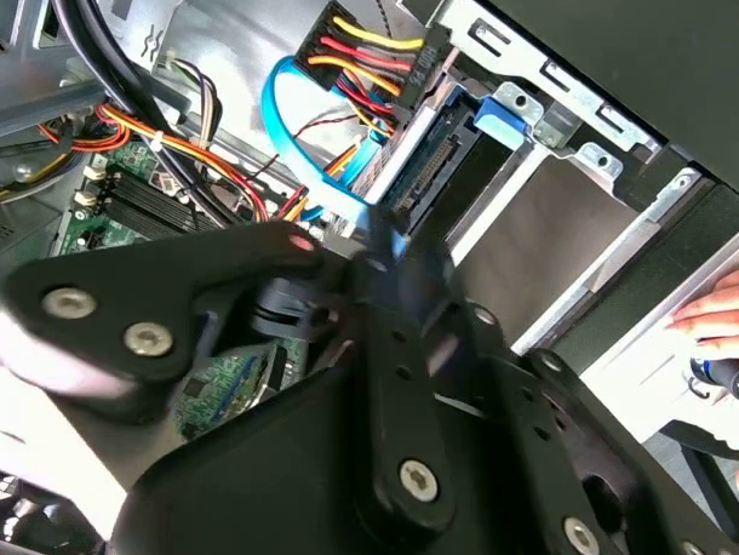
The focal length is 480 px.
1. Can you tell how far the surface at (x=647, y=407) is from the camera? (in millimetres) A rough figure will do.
~427 mm
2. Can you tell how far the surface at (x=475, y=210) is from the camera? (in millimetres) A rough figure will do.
~176 mm
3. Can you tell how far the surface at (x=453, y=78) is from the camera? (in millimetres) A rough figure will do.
~163 mm
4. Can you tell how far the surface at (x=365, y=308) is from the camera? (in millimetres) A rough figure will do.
~100 mm
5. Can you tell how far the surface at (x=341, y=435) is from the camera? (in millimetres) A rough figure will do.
~76 mm
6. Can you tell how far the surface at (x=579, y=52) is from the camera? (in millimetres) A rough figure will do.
~131 mm
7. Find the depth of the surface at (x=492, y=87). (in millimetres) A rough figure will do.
~152 mm
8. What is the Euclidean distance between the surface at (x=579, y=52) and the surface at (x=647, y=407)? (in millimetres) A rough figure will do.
~395 mm
